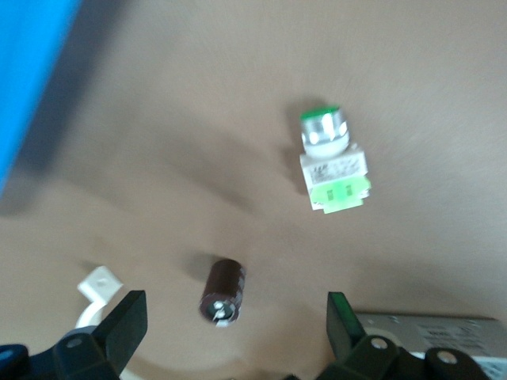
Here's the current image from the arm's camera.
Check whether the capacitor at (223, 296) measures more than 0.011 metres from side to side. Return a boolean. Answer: true
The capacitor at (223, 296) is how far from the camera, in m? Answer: I'd say 0.214 metres.
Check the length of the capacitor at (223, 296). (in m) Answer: Around 0.050 metres long.
